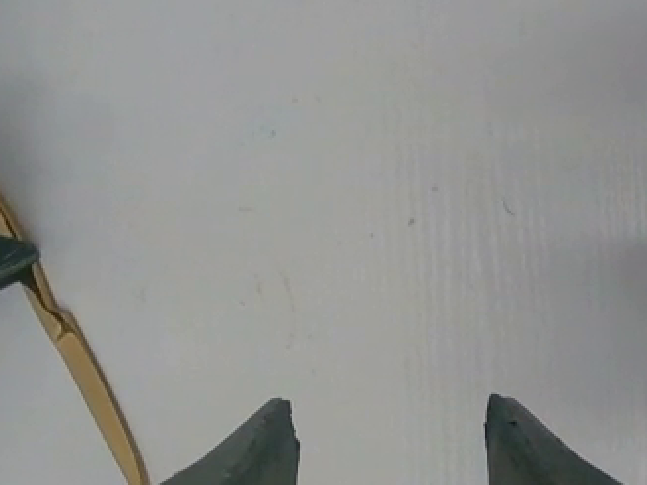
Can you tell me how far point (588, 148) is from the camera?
26.5 cm

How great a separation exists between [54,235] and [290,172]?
166 mm

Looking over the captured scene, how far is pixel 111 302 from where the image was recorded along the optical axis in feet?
1.37

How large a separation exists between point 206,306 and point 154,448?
9.1 centimetres

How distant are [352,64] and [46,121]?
0.640ft

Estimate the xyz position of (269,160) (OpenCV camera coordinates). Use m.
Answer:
(-0.023, -0.035, 0.347)

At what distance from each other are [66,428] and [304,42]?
26.5cm

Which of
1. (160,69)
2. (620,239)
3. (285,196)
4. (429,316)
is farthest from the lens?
(160,69)

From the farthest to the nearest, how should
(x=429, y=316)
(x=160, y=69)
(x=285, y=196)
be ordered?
(x=160, y=69)
(x=285, y=196)
(x=429, y=316)

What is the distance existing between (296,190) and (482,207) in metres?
0.09

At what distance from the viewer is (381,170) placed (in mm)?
315

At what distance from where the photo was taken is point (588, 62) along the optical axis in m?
0.26

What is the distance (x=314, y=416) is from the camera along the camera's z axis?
34.5 centimetres

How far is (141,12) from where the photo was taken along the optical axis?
384mm

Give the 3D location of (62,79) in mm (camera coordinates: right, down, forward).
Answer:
(-134, -83, 422)

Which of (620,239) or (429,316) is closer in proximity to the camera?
(620,239)

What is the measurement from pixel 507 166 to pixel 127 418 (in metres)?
0.25

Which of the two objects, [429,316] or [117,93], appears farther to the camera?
[117,93]

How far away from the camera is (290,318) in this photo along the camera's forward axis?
348 mm

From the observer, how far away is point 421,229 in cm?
30.6

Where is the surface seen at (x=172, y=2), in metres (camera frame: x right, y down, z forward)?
(-0.068, -0.109, 0.372)

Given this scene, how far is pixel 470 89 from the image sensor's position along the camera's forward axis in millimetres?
290

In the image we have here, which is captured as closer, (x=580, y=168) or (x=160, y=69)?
(x=580, y=168)
